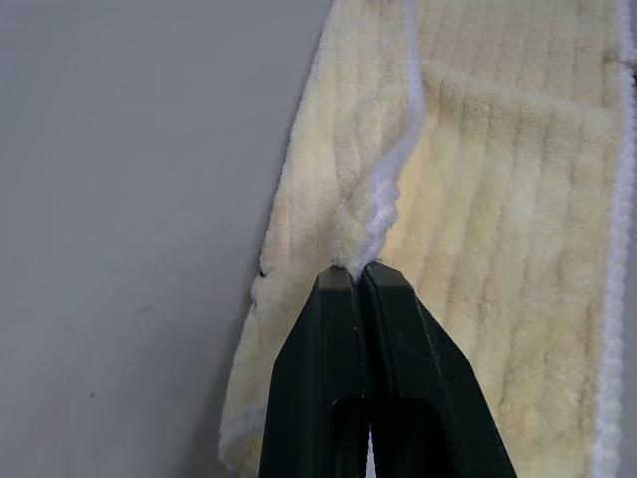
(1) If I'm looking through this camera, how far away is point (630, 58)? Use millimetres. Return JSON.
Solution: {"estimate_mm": 189}
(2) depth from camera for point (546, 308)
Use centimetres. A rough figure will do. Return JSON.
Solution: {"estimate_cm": 12}
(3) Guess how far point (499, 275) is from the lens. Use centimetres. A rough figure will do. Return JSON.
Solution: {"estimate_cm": 13}
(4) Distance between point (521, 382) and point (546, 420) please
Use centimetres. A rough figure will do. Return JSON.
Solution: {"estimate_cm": 1}
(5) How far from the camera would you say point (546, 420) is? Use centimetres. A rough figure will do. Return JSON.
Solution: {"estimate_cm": 11}
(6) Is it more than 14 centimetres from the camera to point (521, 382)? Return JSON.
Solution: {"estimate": false}
